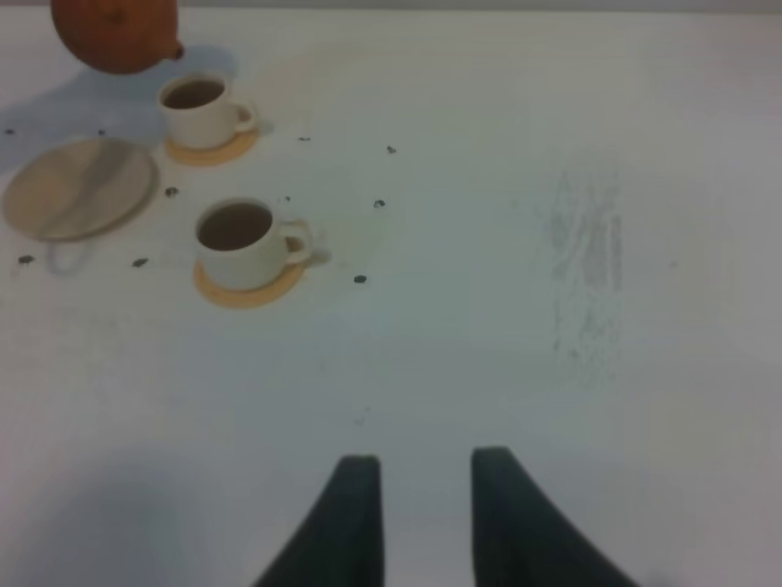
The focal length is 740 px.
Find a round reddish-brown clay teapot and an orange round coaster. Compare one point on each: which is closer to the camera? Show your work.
Round reddish-brown clay teapot: pixel (115, 36), depth ≈ 50.1 cm
Orange round coaster: pixel (218, 155), depth ≈ 57.4 cm
Comparison: 50.1 < 57.4
Closer: round reddish-brown clay teapot
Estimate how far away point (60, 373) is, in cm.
45.0
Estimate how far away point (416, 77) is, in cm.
63.0
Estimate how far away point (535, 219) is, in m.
0.50
